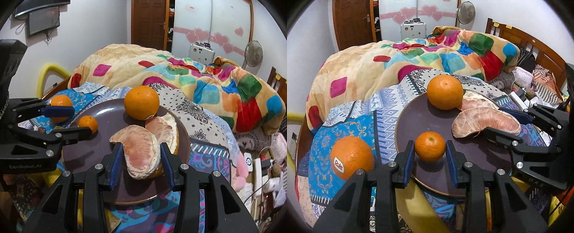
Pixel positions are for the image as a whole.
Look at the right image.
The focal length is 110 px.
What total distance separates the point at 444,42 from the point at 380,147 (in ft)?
2.831

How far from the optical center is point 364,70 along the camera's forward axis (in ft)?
1.161

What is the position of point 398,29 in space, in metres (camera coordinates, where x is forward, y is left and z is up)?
(1.340, 0.539, 1.418)

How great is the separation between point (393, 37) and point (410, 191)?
6.585 feet

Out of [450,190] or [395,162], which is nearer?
[395,162]

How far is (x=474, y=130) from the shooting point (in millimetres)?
143

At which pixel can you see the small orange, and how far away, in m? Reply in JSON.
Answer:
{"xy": [430, 146], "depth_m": 0.103}

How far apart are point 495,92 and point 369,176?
0.295m

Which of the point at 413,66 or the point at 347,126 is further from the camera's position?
the point at 413,66

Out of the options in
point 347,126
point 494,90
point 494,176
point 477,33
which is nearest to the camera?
point 494,176

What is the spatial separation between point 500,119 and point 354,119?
25.8 centimetres

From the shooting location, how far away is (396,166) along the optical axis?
0.238ft

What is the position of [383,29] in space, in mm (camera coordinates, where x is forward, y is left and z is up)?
(1263, 762, 1389)

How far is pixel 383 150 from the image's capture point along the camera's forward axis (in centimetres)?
15.1

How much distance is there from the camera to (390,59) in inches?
14.77

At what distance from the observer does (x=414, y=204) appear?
0.083 metres

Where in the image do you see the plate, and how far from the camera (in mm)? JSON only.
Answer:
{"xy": [412, 114], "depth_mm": 179}

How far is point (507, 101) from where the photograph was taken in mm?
225

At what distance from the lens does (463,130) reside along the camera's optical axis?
0.493 feet
